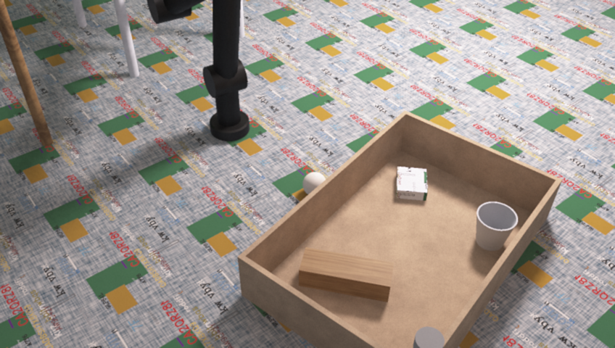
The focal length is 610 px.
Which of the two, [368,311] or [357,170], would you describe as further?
[357,170]

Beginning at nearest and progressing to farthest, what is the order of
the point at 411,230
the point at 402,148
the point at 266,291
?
the point at 266,291, the point at 411,230, the point at 402,148

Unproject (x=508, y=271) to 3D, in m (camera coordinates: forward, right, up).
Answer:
(1.256, 0.414, -0.201)

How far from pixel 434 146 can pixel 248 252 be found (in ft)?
1.90

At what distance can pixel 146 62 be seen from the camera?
187.5 cm

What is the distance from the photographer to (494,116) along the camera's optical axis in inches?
66.46

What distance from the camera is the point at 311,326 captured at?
1114 millimetres

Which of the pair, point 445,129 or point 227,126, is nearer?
point 445,129

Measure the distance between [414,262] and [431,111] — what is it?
1.829 ft

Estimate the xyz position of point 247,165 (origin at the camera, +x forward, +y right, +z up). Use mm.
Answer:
(1526, -150, 21)

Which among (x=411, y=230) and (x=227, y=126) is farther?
(x=227, y=126)

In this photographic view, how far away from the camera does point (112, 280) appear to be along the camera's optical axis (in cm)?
125.7

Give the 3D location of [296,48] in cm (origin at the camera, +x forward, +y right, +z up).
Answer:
(194.3, -3.6, 39.9)

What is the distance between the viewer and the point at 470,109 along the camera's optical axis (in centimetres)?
171.2

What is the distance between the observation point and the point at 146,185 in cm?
146.8

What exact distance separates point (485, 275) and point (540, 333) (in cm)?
15.9

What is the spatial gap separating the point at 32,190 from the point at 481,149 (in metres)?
1.06

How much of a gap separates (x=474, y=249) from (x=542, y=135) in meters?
0.48

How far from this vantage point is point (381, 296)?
3.981 ft

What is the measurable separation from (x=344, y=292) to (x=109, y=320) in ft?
1.52

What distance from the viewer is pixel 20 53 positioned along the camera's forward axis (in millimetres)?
1402

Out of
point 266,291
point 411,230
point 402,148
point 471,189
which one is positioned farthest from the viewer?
point 402,148

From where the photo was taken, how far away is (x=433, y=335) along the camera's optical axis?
0.63 meters
